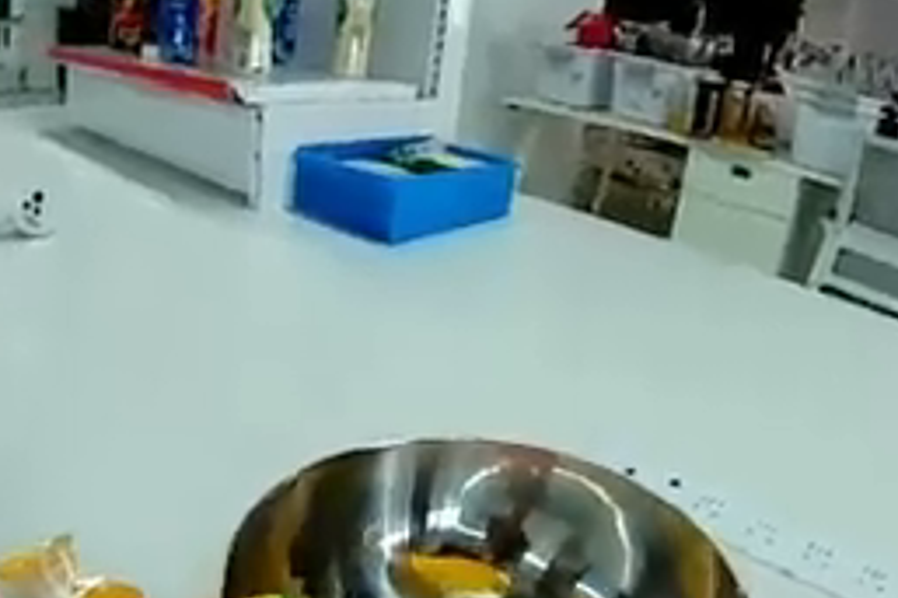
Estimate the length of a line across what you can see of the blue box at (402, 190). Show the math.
Actual span ~ 31.4 cm
Opposite edges: (295, 190), (515, 190)
Span in pixels = 515 - 295 = 220 px
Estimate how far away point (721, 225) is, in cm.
228.0
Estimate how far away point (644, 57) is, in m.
2.54
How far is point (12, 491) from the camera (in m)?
0.37
